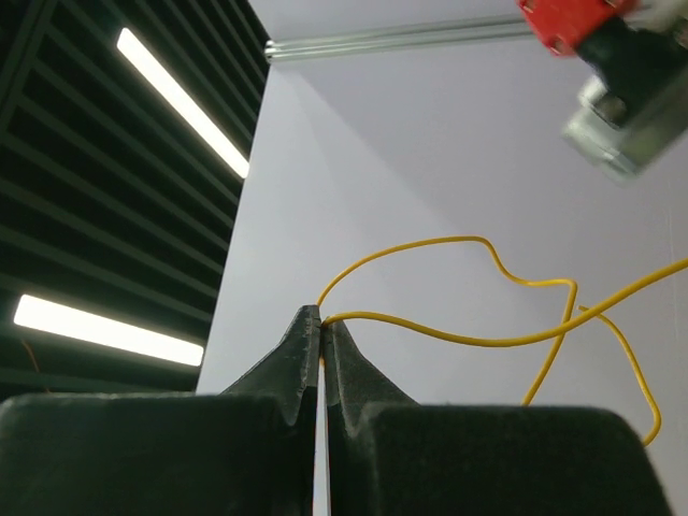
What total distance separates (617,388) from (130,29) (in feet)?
7.208

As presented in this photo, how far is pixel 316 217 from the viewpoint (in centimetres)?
82.5

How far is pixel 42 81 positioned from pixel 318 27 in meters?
1.264

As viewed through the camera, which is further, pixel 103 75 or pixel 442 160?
pixel 103 75

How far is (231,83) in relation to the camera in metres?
2.740

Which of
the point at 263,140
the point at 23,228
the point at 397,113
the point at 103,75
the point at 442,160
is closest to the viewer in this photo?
the point at 442,160

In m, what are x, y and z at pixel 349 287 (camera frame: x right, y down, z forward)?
(0.009, 0.049, 0.768)

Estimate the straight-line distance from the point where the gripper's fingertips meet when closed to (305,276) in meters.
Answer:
0.650

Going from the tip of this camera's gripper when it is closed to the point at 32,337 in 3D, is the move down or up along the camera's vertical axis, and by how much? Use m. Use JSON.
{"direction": "down", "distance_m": 0.264}

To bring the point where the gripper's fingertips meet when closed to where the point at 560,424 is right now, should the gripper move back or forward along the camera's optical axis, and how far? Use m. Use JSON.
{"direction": "back", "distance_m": 0.115}

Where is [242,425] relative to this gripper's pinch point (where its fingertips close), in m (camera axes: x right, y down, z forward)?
(-0.001, -0.008, -0.116)

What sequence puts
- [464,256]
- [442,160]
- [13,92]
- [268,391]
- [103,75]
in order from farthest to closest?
[103,75]
[13,92]
[442,160]
[464,256]
[268,391]

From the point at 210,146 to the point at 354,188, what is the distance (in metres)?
1.978

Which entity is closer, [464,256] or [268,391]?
[268,391]

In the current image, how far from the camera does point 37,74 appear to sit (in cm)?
158.2

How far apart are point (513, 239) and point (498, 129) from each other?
0.196 metres

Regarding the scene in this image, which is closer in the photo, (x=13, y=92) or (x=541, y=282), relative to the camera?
(x=541, y=282)

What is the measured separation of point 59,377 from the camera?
1.710 meters

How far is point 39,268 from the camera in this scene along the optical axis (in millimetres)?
1647

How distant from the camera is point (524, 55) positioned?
0.813m

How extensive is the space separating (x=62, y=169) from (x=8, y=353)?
68.8 cm

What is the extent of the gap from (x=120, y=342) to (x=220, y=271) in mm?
830

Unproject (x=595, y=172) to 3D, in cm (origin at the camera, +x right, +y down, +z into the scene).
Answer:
(38.0, -13.0, 71.5)

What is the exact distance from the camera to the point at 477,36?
0.840 metres

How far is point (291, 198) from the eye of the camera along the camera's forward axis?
0.853 metres

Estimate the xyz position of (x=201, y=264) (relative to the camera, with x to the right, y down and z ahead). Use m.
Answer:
(-0.791, 0.039, 2.544)

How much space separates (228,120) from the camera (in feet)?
8.956
